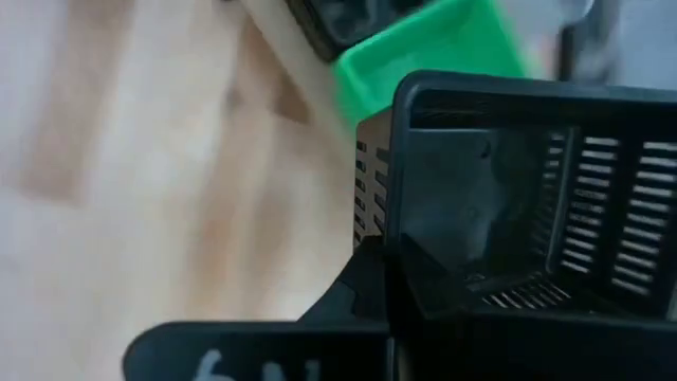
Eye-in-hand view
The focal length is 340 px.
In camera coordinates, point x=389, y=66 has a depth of 32.2 cm.
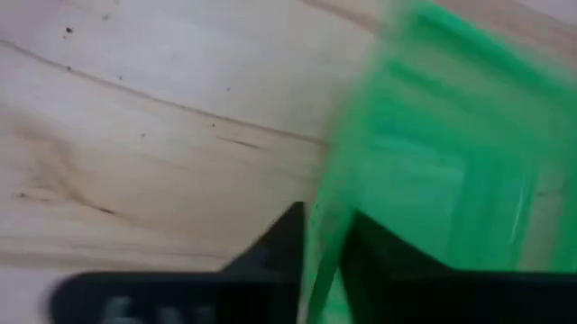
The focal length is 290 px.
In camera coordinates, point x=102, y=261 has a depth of 11.9 cm.
